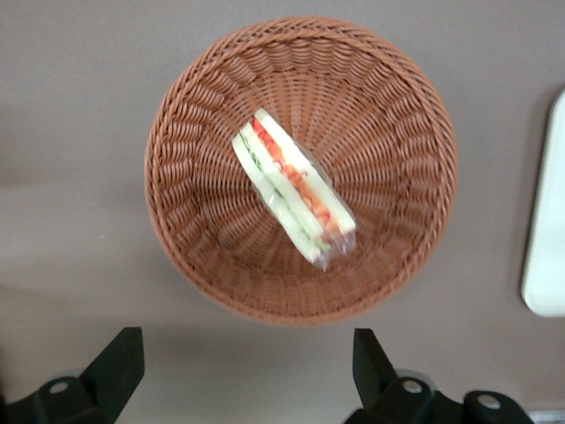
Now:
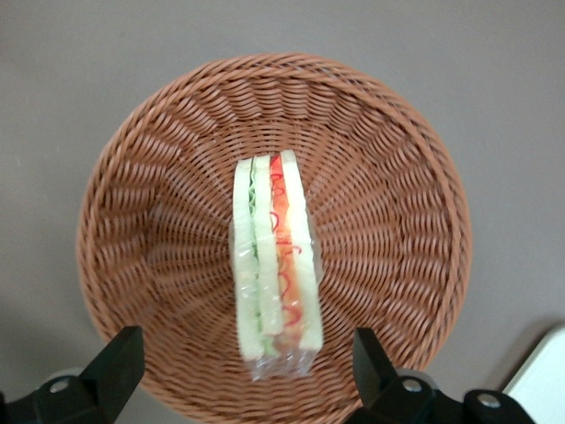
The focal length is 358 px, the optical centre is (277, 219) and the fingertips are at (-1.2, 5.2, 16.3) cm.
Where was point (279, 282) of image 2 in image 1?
[304, 202]
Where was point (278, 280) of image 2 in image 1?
[303, 201]
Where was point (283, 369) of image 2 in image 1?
[339, 252]
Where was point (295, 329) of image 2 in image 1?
[331, 224]
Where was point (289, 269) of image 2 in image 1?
[305, 189]
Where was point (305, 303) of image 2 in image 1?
[327, 203]
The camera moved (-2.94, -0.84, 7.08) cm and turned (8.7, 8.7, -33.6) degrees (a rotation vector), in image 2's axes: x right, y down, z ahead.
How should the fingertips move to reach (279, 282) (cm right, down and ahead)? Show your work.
In image 1: (304, 202)
Lens distortion: small
Without the rotation = (304, 202) rotated by (-8.7, -8.7, 33.6) degrees = (242, 256)
Parallax in x = 242 - 279 = -37 px
Pixels from centre = 242 - 277 = -35 px
Depth = (focal length × move right - pixels from centre × move ahead) / parallax = (358 × (-2.94) - (-35) × 7.08) / (-37) = (-1052.52 - (-247.8)) / (-37) = -804.72 / (-37) = 21.7 cm
Right of the camera = (x - centre x) × depth / focal length = (279 - 277) × 21.7 / 358 = 0.1 cm
Down from the camera = (y - centre y) × depth / focal length = (282 - 219) × 21.7 / 358 = 3.8 cm
From the fingertips = (right, down, depth) - fingertips = (0.1, 3.8, 21.7) - (-1.2, 5.2, 16.3) = (1.3, -1.4, 5.4) cm
Between the fingers? no
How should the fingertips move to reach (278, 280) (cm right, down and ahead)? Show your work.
In image 1: (303, 201)
Lens distortion: small
Without the rotation = (303, 201) rotated by (-8.7, -8.7, 33.6) degrees = (242, 254)
Parallax in x = 242 - 278 = -36 px
Pixels from centre = 242 - 277 = -35 px
Depth = (focal length × move right - pixels from centre × move ahead) / parallax = (358 × (-2.94) - (-35) × 7.08) / (-36) = (-1052.52 - (-247.8)) / (-36) = -804.72 / (-36) = 22.4 cm
Right of the camera = (x - centre x) × depth / focal length = (278 - 277) × 22.4 / 358 = 0.1 cm
Down from the camera = (y - centre y) × depth / focal length = (280 - 219) × 22.4 / 358 = 3.8 cm
From the fingertips = (right, down, depth) - fingertips = (0.1, 3.8, 22.4) - (-1.2, 5.2, 16.3) = (1.3, -1.4, 6.1) cm
Between the fingers? no
